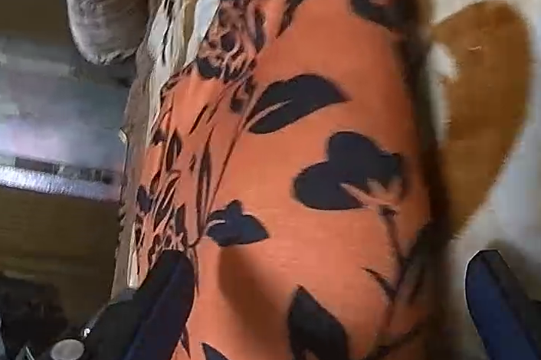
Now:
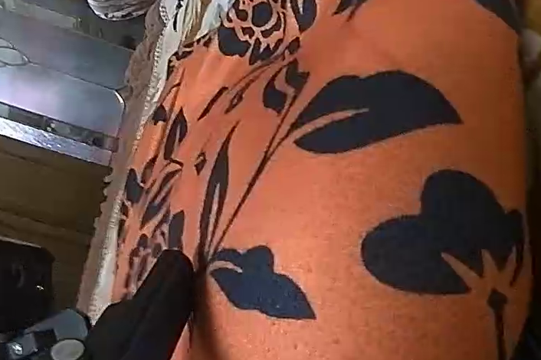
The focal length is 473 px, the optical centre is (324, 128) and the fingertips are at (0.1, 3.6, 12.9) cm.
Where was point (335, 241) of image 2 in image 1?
[277, 186]
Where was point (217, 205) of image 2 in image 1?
[205, 187]
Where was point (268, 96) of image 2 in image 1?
[233, 104]
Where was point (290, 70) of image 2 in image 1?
[248, 82]
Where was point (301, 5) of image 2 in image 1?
[254, 32]
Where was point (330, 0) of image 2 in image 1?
[273, 26]
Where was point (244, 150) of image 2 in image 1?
[219, 144]
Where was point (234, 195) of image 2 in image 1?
[216, 175]
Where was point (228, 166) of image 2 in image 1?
[210, 159]
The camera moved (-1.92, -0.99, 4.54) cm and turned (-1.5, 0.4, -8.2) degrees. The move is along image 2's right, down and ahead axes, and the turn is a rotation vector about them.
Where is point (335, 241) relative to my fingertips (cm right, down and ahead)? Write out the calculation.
Match in image 1: (277, 186)
Lens distortion: small
With the camera's turn undone = (277, 186) rotated by (1.5, -0.4, 8.2) degrees = (267, 166)
Disparity in y = 166 − 241 = -75 px
Pixels from centre = 166 − 128 = 38 px
Depth = (focal length × move down − pixels from centre × move ahead) / disparity = (473 × (-0.99) − 38 × 4.54) / (-75) = (-468.27 − 172.52) / (-75) = -640.79 / (-75) = 8.5 cm
Right of the camera = (x − centre x) × depth / focal length = (335 − 324) × 8.5 / 473 = 0.2 cm
Down from the camera = (y − centre y) × depth / focal length = (241 − 128) × 8.5 / 473 = 2.0 cm
Offset = (right, down, depth) − fingertips = (0.2, 2.0, 8.5) − (0.1, 3.6, 12.9) = (0.1, -1.6, -4.4) cm
If I closed now, would that point be between the fingertips? no
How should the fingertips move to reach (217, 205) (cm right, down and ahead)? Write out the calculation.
Match in image 1: (205, 187)
Lens distortion: small
With the camera's turn undone = (205, 187) rotated by (1.5, -0.4, 8.2) degrees = (195, 157)
Disparity in y = 157 − 205 = -48 px
Pixels from centre = 157 − 128 = 29 px
Depth = (focal length × move down − pixels from centre × move ahead) / disparity = (473 × (-0.99) − 29 × 4.54) / (-48) = (-468.27 − 131.66) / (-48) = -599.93 / (-48) = 12.5 cm
Right of the camera = (x − centre x) × depth / focal length = (217 − 324) × 12.5 / 473 = -2.8 cm
Down from the camera = (y − centre y) × depth / focal length = (205 − 128) × 12.5 / 473 = 2.0 cm
Offset = (right, down, depth) − fingertips = (-2.8, 2.0, 12.5) − (0.1, 3.6, 12.9) = (-2.9, -1.6, -0.4) cm
If I closed now, would that point be between the fingertips? maybe
